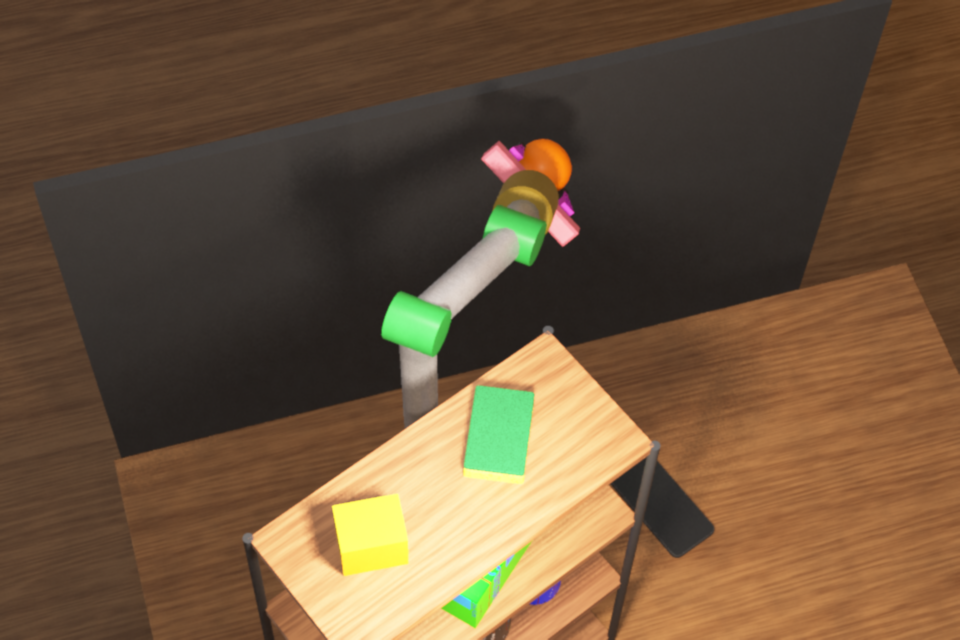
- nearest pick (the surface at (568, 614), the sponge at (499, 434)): the sponge at (499, 434)
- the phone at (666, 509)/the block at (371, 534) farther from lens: the phone
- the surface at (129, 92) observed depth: 3.9m
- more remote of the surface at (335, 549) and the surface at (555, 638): the surface at (555, 638)
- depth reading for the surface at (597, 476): 2.0m
